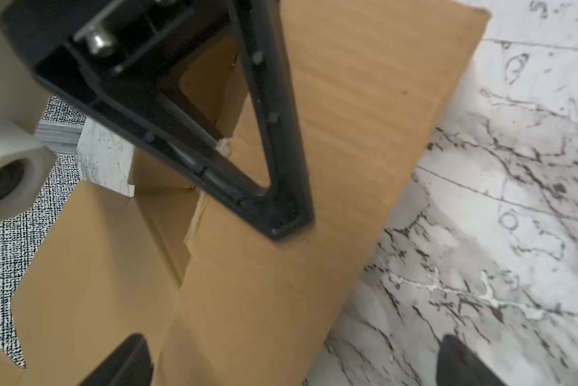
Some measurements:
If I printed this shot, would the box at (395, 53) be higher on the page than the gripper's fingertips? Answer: Yes.
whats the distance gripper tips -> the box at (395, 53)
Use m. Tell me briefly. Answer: Estimated at 0.078 meters.
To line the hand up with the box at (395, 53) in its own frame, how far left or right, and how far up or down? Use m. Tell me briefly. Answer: Move the gripper 0.024 meters right and 0.072 meters up.
